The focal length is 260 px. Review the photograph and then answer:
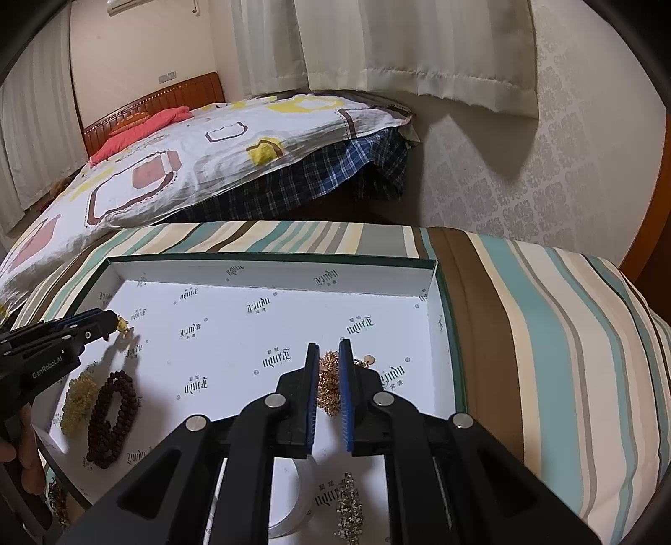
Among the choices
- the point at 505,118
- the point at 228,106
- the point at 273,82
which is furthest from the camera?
the point at 228,106

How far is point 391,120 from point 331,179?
268 millimetres

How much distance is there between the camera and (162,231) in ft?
1.105

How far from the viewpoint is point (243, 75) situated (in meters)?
1.091

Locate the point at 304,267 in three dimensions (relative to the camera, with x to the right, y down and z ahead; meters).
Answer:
(-0.016, -0.014, 0.183)

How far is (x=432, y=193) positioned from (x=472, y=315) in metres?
0.725

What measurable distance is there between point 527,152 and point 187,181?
2.616 feet

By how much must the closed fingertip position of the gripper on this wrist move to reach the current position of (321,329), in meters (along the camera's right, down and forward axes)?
(-0.004, -0.008, 0.044)

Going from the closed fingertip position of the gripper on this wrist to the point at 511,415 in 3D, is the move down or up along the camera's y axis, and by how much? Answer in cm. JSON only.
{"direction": "down", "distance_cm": 4.2}

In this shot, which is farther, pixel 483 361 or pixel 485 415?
pixel 483 361

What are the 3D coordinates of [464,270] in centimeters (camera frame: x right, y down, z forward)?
(12.5, -1.6, 20.9)

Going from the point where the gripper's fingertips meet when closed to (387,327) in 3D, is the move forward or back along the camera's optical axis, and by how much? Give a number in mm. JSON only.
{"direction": "forward", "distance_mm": 41}

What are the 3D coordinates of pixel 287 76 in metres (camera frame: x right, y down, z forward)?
(-0.172, -0.926, 0.832)

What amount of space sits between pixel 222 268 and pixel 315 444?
14.8 cm

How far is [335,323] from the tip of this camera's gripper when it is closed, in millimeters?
48

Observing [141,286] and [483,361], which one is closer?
[483,361]

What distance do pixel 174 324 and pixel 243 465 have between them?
0.577 ft

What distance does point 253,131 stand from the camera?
21.78 inches

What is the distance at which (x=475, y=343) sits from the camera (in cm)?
15.1

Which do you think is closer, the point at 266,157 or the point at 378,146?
the point at 266,157

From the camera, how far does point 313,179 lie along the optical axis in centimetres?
62.9

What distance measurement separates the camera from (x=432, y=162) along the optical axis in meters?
0.693

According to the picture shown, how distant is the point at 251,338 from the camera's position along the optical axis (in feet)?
0.567

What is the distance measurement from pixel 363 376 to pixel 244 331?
0.373 ft

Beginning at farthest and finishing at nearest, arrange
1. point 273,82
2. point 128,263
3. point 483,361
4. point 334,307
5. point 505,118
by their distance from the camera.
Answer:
point 273,82
point 505,118
point 128,263
point 334,307
point 483,361

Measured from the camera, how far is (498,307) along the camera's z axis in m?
0.167

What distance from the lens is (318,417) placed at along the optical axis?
13.2cm
